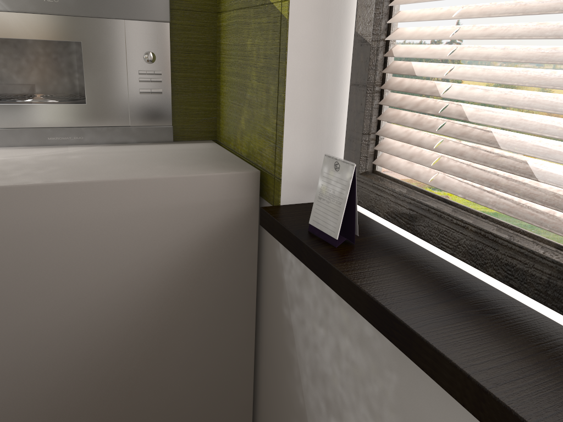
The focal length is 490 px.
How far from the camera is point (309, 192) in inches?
49.8

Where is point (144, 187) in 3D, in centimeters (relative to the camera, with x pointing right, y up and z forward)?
(-33, 6, 118)

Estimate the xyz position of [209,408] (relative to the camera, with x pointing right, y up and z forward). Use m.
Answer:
(-0.22, -0.59, 1.46)

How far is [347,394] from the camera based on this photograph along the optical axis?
1007mm

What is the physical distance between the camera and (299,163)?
1.23m

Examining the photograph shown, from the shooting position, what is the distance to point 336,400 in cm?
105

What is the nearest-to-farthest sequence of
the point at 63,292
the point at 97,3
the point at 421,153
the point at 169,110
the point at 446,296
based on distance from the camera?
the point at 446,296 < the point at 421,153 < the point at 63,292 < the point at 97,3 < the point at 169,110

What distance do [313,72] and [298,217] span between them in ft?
1.15

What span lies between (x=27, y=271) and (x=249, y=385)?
2.40 feet

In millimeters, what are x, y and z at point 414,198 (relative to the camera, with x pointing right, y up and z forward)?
(272, 26, 996)

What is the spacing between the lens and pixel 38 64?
1406 mm

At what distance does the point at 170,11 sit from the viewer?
1.52 metres

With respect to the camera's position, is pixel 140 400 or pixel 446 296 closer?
pixel 446 296

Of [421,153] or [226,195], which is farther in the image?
[226,195]

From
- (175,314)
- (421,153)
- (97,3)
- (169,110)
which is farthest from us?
(169,110)

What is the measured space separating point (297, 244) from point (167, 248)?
40 cm

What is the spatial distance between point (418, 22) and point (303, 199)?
8.28 m

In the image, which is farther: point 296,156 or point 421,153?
point 296,156

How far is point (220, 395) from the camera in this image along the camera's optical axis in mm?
1464

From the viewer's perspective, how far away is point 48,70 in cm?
142

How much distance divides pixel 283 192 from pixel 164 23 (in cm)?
70

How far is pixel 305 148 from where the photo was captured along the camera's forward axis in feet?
4.00

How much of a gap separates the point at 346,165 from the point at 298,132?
0.87 feet
